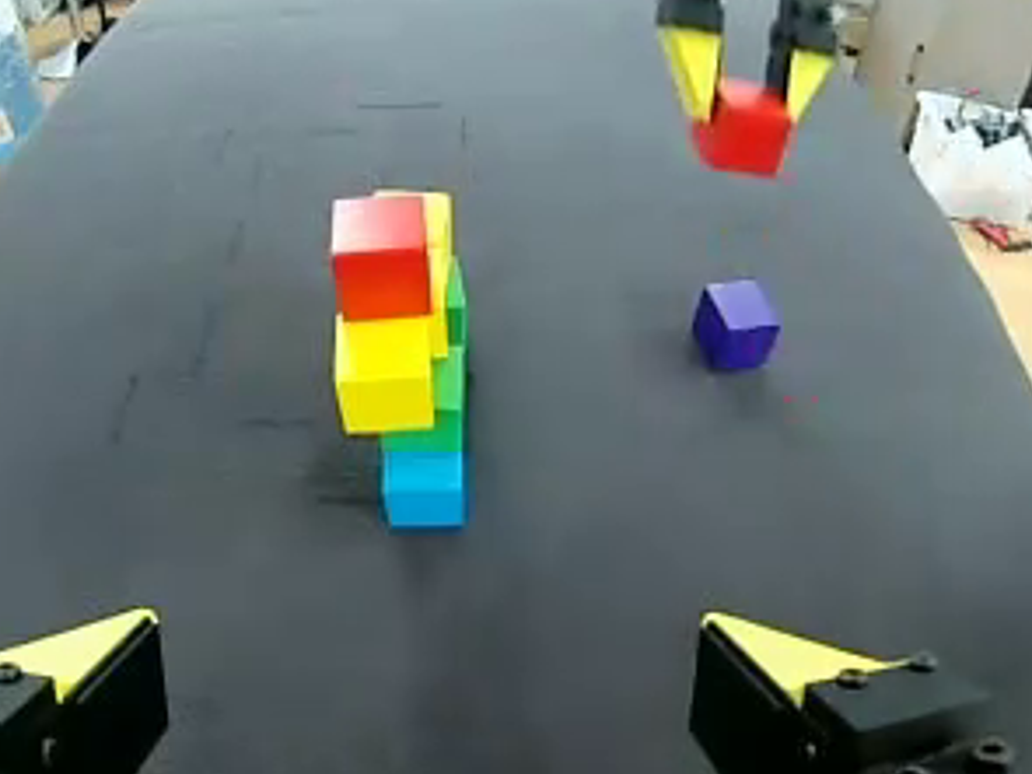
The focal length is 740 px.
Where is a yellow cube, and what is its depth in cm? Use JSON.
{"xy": [379, 372], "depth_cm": 23.1}
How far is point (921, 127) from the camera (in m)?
1.57
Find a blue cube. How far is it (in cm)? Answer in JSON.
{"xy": [428, 495], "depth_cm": 27.5}
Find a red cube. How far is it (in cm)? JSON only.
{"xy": [379, 236], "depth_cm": 22.8}
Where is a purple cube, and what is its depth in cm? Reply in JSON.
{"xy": [736, 323], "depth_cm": 31.7}
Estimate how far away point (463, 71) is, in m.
0.53
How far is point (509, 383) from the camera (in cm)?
33.9
